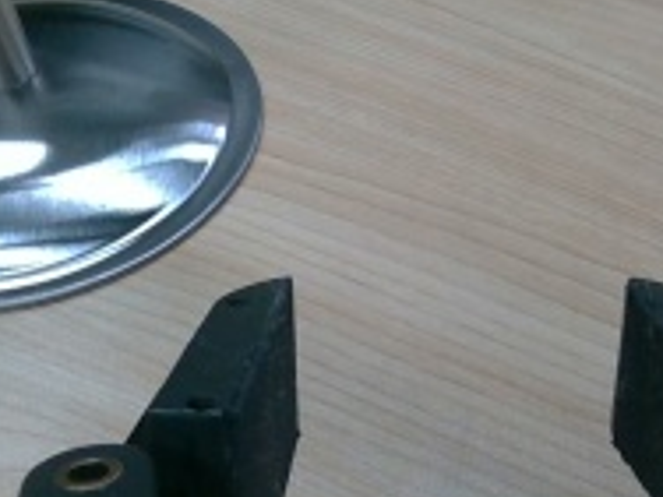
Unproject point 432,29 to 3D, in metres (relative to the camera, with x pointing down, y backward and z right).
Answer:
(-0.080, -0.284, 0.038)

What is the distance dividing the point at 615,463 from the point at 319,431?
0.070 m

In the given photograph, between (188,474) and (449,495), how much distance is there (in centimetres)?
11.0

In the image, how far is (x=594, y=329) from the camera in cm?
19.7

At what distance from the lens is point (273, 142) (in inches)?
9.71

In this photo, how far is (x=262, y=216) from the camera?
0.742 ft

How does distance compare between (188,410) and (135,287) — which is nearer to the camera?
(188,410)

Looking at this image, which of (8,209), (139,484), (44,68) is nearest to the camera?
(139,484)

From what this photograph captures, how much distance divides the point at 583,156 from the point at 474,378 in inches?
3.60

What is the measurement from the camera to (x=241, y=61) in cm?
27.0

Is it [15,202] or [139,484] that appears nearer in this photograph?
[139,484]

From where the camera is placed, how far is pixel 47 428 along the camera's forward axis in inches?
7.25

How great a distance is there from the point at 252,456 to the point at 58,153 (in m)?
0.178

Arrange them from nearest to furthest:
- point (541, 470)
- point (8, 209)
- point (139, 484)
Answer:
point (139, 484) → point (541, 470) → point (8, 209)

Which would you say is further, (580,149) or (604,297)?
(580,149)

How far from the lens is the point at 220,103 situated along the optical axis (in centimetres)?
25.3

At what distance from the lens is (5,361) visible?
197 mm

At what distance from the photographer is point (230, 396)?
0.247 ft

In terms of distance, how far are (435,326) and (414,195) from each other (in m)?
0.048

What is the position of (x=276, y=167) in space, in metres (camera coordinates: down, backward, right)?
(-0.025, -0.240, -0.016)

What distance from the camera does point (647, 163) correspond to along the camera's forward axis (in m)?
0.237

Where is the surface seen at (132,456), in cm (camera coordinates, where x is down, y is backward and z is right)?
(1.9, -7.2, -1.8)

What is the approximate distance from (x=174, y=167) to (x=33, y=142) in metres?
0.042
